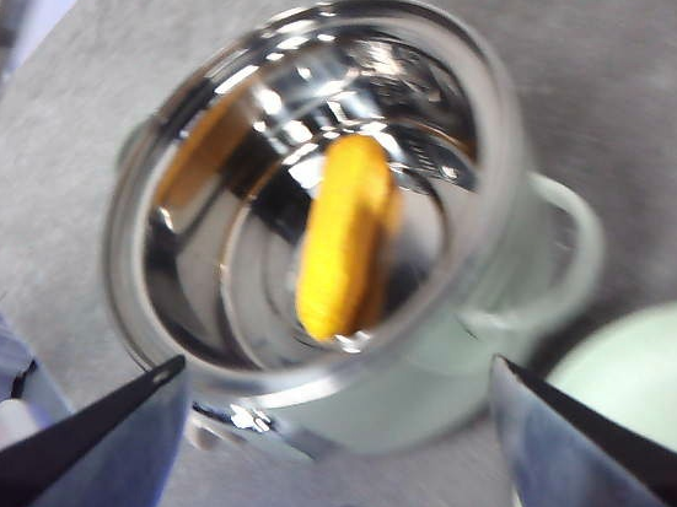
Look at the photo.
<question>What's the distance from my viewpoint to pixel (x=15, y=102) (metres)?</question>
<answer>Pixel (x=15, y=102) sits about 0.767m away.</answer>
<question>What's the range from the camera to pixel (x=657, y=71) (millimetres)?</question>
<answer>About 372mm.</answer>
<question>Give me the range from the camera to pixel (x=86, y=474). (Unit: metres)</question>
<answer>Roughly 0.085m from the viewpoint.</answer>
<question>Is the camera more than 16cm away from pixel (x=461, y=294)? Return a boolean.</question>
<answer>True</answer>
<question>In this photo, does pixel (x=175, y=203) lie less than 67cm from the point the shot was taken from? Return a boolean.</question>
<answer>True</answer>
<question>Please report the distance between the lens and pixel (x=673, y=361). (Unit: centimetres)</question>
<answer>I'd estimate 28.5cm.</answer>
